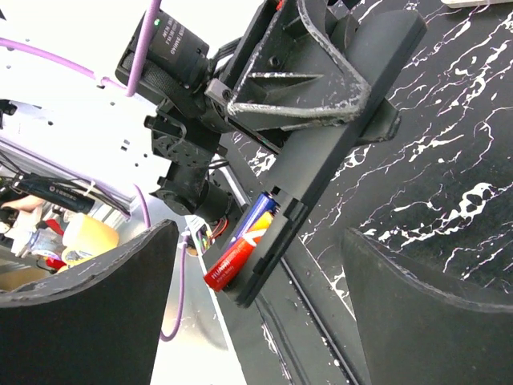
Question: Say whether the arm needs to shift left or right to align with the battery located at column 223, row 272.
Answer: left

